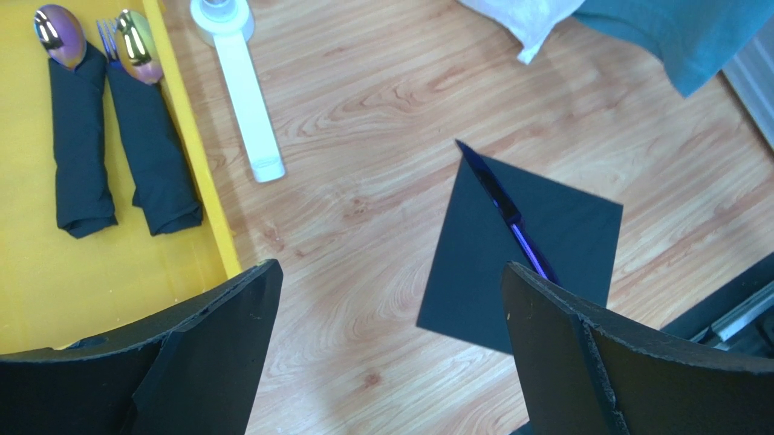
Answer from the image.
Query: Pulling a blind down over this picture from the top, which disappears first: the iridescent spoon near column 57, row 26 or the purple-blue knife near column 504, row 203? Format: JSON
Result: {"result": "the iridescent spoon"}
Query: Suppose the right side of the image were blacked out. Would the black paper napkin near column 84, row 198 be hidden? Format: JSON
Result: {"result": "no"}
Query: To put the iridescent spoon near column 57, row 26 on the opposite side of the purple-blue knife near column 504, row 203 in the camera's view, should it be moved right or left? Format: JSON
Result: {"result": "right"}
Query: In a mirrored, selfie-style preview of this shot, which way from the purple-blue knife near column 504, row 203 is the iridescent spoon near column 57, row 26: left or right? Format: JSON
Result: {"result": "right"}
